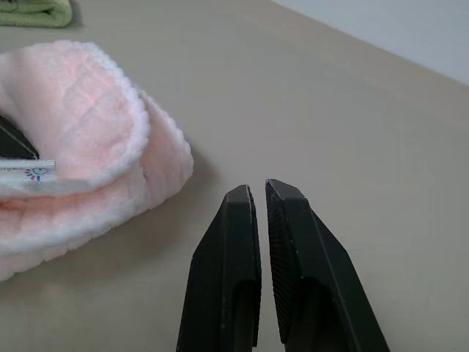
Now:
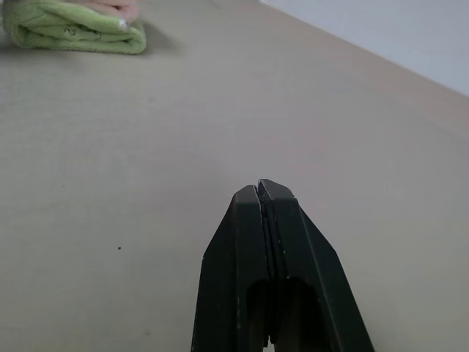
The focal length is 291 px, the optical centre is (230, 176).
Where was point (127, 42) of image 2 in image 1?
[49, 13]
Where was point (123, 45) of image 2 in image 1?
[45, 17]
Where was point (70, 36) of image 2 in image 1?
out of view
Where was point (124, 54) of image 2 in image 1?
[49, 27]
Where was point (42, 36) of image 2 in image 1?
out of view
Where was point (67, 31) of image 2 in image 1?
out of view
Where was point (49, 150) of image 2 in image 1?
out of view
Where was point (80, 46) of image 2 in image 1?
out of view
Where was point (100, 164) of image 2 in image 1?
hidden
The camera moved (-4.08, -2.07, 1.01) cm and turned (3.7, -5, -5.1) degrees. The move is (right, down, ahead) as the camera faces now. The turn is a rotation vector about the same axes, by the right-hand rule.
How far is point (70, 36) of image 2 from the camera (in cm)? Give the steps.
Same point in image 1: out of view, so can't triangulate
Depth ≈ 36.2 cm
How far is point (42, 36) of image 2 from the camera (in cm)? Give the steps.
Same point in image 1: out of view, so can't triangulate
Depth ≈ 36.0 cm
